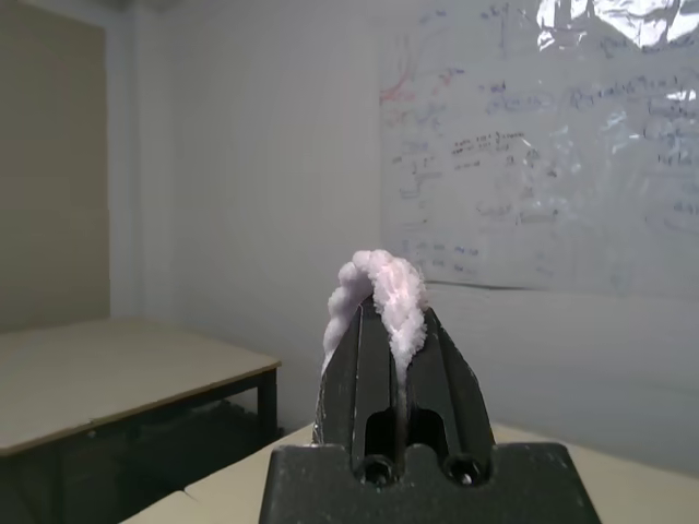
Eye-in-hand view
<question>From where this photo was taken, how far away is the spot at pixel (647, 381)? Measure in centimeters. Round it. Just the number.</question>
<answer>104</answer>
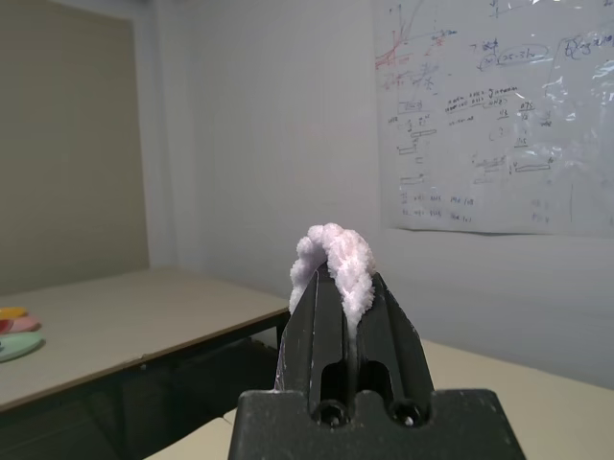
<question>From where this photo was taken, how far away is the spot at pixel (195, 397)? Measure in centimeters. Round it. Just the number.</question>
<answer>158</answer>
